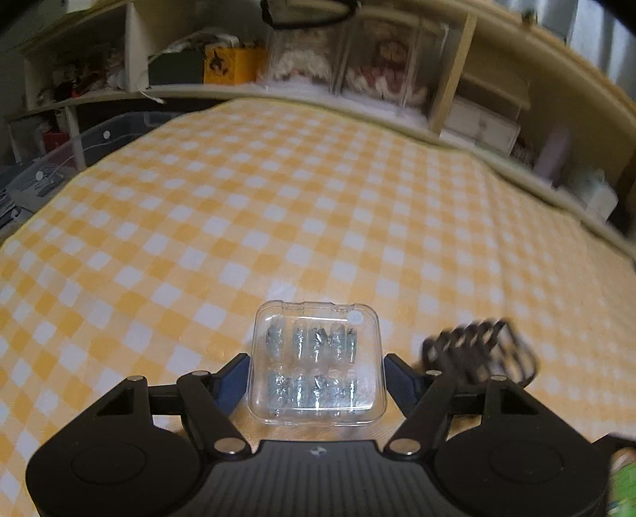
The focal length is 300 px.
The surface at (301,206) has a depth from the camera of 281 millimeters.
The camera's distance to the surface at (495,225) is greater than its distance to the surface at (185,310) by 132 millimeters.
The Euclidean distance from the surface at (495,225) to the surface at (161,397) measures 391 millimeters.
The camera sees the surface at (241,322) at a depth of 200 millimeters.
